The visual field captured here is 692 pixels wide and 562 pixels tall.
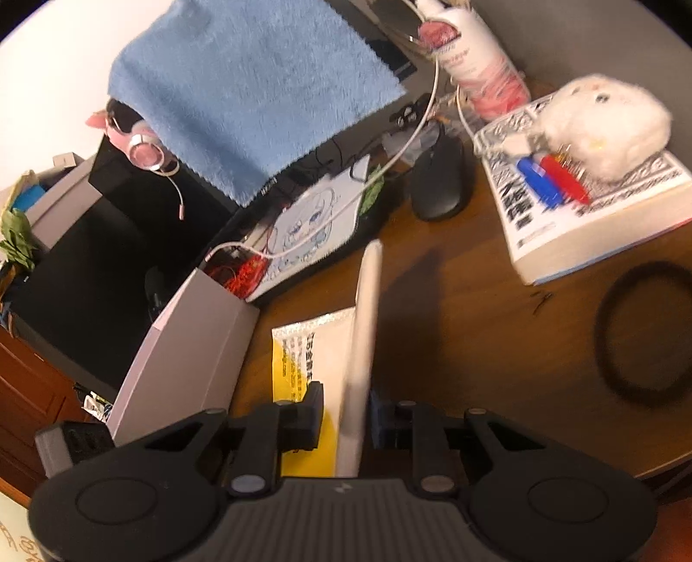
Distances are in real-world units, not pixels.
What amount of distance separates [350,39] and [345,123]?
0.423ft

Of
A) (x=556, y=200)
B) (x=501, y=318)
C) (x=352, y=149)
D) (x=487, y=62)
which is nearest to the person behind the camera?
(x=556, y=200)

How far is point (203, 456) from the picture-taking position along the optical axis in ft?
0.21

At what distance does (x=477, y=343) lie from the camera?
0.564 ft

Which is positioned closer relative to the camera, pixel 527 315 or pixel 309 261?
pixel 527 315

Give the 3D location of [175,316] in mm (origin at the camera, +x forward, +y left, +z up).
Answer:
(352, 203, -2)

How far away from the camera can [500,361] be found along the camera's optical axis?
0.15 metres

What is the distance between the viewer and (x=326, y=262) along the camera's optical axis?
36.5 cm

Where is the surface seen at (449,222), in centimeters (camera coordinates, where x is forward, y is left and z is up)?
(25.4, -8.9, 7.8)

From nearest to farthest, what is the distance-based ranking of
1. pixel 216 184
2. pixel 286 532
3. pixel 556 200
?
pixel 286 532
pixel 556 200
pixel 216 184

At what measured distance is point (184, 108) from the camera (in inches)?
14.71

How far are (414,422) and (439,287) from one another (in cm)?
15.4

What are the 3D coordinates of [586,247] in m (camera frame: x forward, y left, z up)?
(0.130, -0.126, 0.035)

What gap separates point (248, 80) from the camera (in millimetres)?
352

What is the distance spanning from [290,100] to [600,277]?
43.2cm

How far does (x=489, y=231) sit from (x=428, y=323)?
8.2 cm

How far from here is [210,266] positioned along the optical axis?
0.55 m

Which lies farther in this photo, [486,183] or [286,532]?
[486,183]

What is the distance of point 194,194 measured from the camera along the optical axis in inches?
20.24

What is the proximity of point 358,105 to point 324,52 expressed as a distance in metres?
0.09

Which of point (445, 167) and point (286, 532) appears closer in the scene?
point (286, 532)

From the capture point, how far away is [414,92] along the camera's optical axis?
374 millimetres
